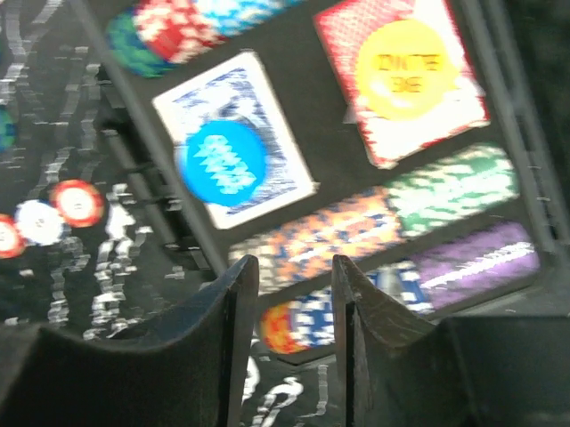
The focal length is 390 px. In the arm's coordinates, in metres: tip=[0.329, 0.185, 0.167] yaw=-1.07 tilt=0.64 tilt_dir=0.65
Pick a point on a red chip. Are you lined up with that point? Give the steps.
Red chip: pixel (75, 197)
Where the gripper would land, going straight down: (316, 208)
Offset right in the image ≈ -0.202 m
Offset up in the image ≈ -0.005 m (measured parallel to the ground, though from here the point appears above the landing spot)
Image right, in the arm's axes = (cos(yaw), sin(yaw)) = (cos(-1.07), sin(-1.07)) = (0.480, -0.877)
Image up, in the arm's axes = (-sin(yaw), cos(yaw)) = (0.877, 0.480)
Move = offset right · image right + offset up · image up = -0.202 · (0.480, -0.877) + (-0.005) · (0.877, 0.480) = (-0.101, 0.175) m
Goal = tip + move = (0.329, 0.185) + (-0.101, 0.175) = (0.228, 0.360) m
Length of the move = √((-0.101)² + 0.175²) = 0.202 m
Lined up (within 0.02 m)? 0.202 ≥ 0.02, so no
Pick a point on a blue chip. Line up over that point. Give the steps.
Blue chip: pixel (222, 160)
Where the gripper would land, going straight down: (316, 208)
Offset right in the image ≈ -0.052 m
Offset up in the image ≈ 0.032 m
Image right, in the arm's axes = (cos(yaw), sin(yaw)) = (cos(-1.07), sin(-1.07)) = (0.480, -0.877)
Image up, in the arm's axes = (-sin(yaw), cos(yaw)) = (0.877, 0.480)
Move = offset right · image right + offset up · image up = -0.052 · (0.480, -0.877) + 0.032 · (0.877, 0.480) = (0.003, 0.061) m
Goal = tip + move = (0.329, 0.185) + (0.003, 0.061) = (0.332, 0.246) m
Length of the move = √(0.003² + 0.061²) = 0.061 m
Already lined up (within 0.02 m)? 0.061 ≥ 0.02, so no
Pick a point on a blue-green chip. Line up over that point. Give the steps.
Blue-green chip: pixel (138, 58)
Where the gripper would land, going straight down: (316, 208)
Offset right in the image ≈ -0.103 m
Offset up in the image ≈ 0.091 m
Image right, in the arm's axes = (cos(yaw), sin(yaw)) = (cos(-1.07), sin(-1.07)) = (0.480, -0.877)
Image up, in the arm's axes = (-sin(yaw), cos(yaw)) = (0.877, 0.480)
Move = offset right · image right + offset up · image up = -0.103 · (0.480, -0.877) + 0.091 · (0.877, 0.480) = (0.030, 0.134) m
Goal = tip + move = (0.329, 0.185) + (0.030, 0.134) = (0.359, 0.319) m
Length of the move = √(0.030² + 0.134²) = 0.137 m
Already lined up (within 0.02 m)? 0.137 ≥ 0.02, so no
